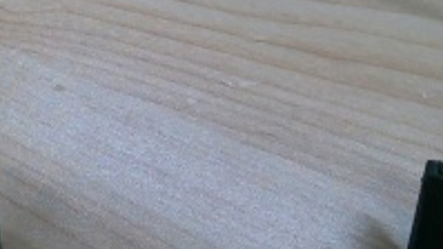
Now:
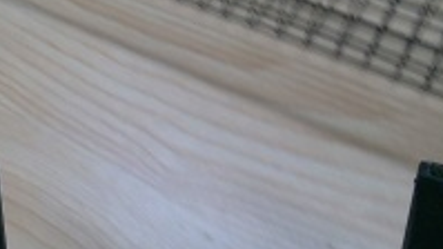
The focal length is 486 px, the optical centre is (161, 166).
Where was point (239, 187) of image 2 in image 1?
[102, 22]
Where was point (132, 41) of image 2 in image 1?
out of view
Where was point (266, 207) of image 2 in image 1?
[138, 43]
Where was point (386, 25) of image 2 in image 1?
out of view
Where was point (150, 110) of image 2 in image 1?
out of view
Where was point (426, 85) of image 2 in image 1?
out of view
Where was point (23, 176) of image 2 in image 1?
out of view
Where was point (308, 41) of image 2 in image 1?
out of view
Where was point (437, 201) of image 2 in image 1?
on the gripper
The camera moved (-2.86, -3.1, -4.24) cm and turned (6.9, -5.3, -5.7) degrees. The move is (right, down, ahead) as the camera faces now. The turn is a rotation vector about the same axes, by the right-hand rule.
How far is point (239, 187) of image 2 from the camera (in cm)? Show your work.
Same point in image 1: (102, 22)
Lens distortion: small
Without the rotation = (102, 22) rotated by (-6.9, 5.3, 5.7) degrees = (159, 82)
Shift in y = 82 - 187 = -105 px
Pixels from centre = 82 - 166 = -84 px
Depth = (focal length · move down - pixels from centre · move ahead) / shift = (486 · (-3.1) - (-84) · (-4.24)) / (-105) = (-1506.6 - 356.16) / (-105) = -1862.76 / (-105) = 17.7 cm
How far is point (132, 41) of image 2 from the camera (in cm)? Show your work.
Same point in image 1: out of view, so can't triangulate
Estimated depth ≈ 22.0 cm
